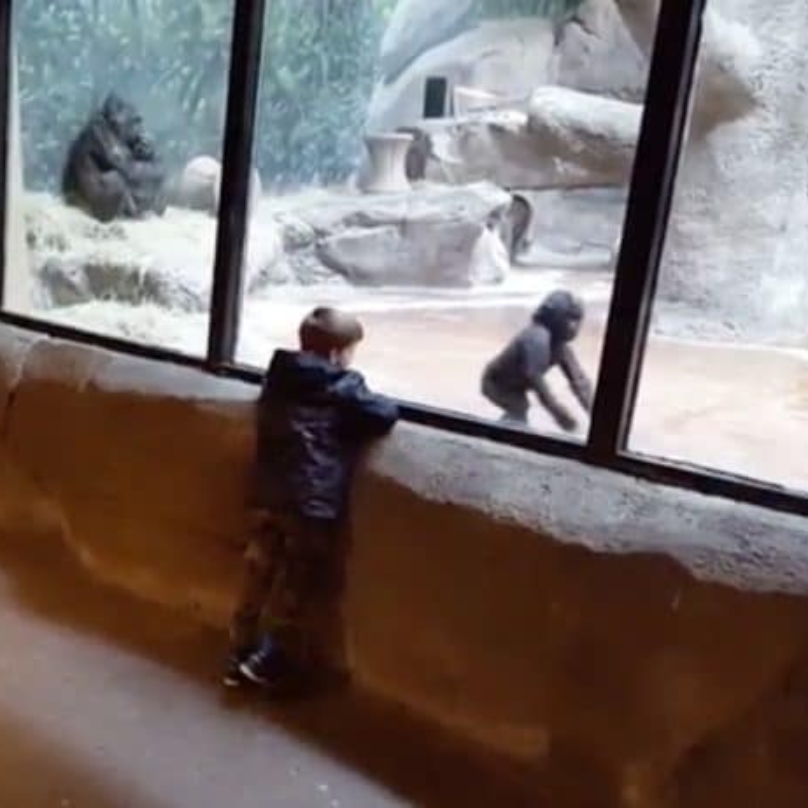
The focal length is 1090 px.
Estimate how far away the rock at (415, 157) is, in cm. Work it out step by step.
Endpoints: (411, 126), (423, 179)
Real size: about 14.6 cm
Apparent size = sqrt((423 - 411)^2 + (179 - 126)^2) = 54 px
Distance from the camera = focal length * real size / apparent size = 1090 * 14.6 / 54 = 294.7 cm
